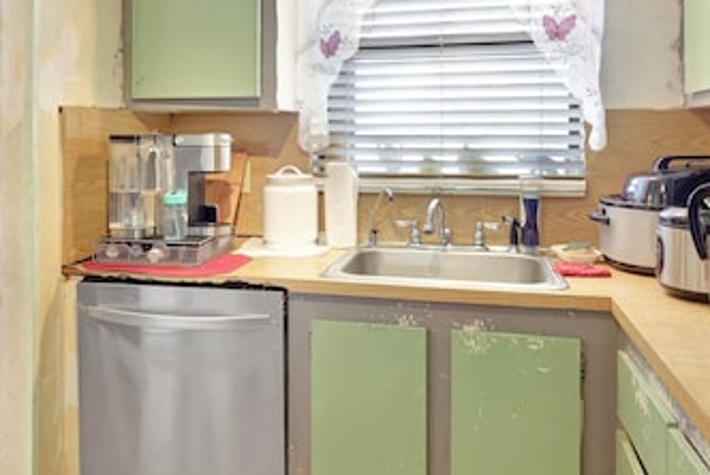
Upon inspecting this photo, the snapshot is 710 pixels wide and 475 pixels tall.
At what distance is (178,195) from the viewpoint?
6.75 ft

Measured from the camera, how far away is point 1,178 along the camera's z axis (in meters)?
1.81

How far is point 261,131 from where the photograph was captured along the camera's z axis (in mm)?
2417

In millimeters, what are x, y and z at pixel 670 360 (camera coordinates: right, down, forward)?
(566, 213, 1202)

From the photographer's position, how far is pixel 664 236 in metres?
1.63

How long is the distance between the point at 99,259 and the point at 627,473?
1.59 meters

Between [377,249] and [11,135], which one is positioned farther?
[377,249]

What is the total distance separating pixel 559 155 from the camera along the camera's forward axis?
2243 millimetres

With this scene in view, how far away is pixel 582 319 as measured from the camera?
1655 millimetres

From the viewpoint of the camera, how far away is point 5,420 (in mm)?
1905

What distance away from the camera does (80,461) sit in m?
1.99

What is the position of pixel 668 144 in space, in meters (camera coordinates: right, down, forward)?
(1.05, -0.32, 2.14)

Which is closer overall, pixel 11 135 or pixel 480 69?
pixel 11 135

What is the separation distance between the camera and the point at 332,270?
1.92 m

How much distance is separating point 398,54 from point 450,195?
0.57 metres

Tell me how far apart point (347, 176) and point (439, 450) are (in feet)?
3.06

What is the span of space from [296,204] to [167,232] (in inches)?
17.4

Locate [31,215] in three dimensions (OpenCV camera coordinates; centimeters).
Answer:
(-97, -7, 181)

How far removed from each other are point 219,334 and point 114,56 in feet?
3.61

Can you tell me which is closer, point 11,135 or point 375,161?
point 11,135

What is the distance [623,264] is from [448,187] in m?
0.65
